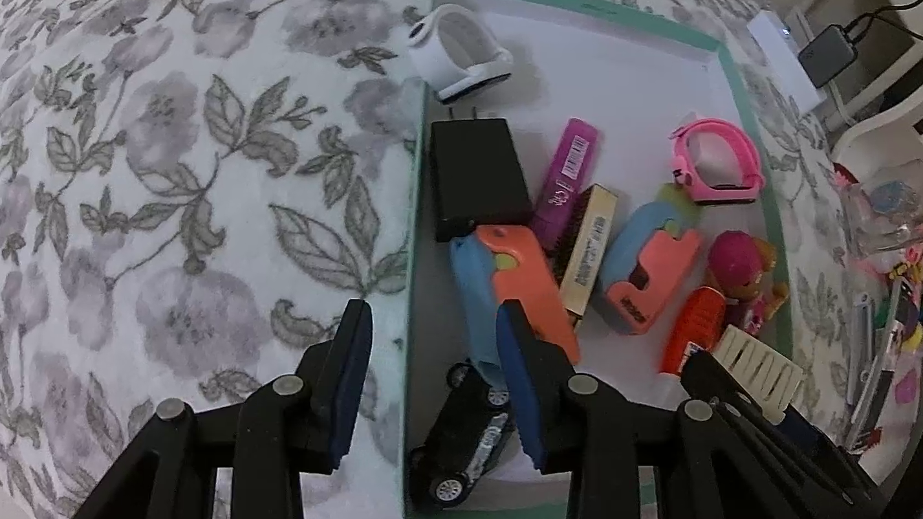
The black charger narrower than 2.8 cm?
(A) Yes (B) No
(B) No

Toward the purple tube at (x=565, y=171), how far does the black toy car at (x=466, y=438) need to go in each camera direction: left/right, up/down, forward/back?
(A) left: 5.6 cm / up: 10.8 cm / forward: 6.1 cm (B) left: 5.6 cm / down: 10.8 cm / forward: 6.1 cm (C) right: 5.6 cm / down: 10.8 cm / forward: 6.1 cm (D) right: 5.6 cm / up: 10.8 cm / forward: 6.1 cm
(D) right: 5.6 cm / up: 10.8 cm / forward: 6.1 cm

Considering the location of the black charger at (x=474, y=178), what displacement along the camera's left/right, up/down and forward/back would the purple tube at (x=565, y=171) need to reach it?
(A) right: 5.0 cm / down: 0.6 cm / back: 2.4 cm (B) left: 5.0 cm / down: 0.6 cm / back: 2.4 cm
(B) left: 5.0 cm / down: 0.6 cm / back: 2.4 cm

